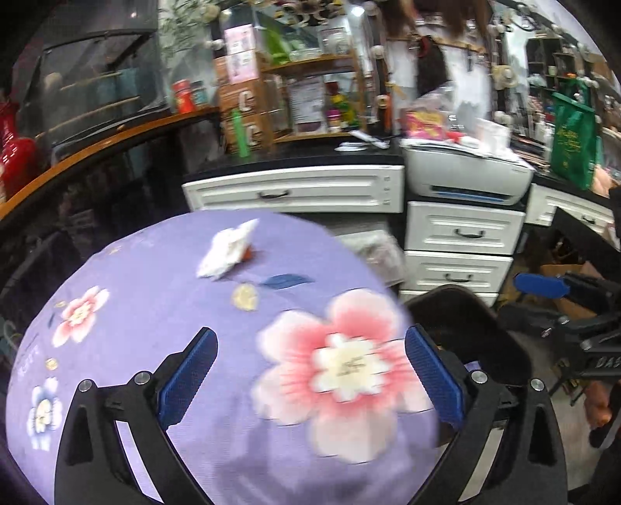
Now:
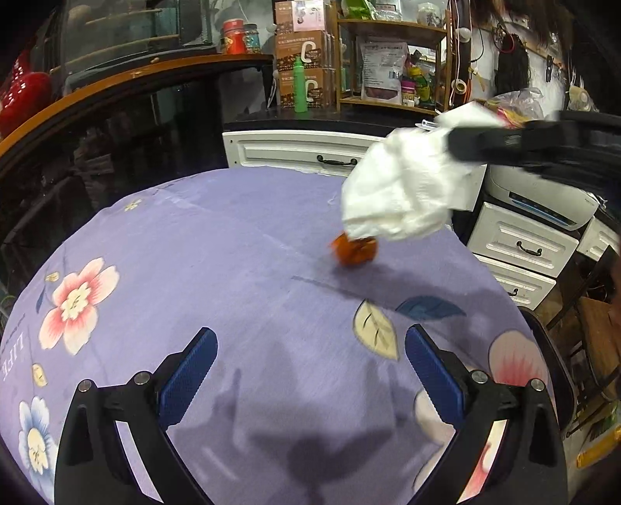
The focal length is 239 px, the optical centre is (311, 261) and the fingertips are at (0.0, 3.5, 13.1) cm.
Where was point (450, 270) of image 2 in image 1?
[309, 255]
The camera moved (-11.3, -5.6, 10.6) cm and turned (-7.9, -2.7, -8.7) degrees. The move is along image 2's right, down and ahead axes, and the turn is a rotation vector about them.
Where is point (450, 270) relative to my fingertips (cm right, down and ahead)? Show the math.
Match in image 1: (309, 255)
Lens distortion: too large to triangulate
Depth by eye: about 20.0 cm
Right of the camera: about 13.3 cm
Down from the camera: about 0.9 cm
From the fingertips = (right, down, depth) - fingertips = (13.3, 0.9, 20.0) - (0.0, 3.5, 13.1) = (13.3, -2.6, 6.9) cm
Would the fingertips close on that exact spot? no
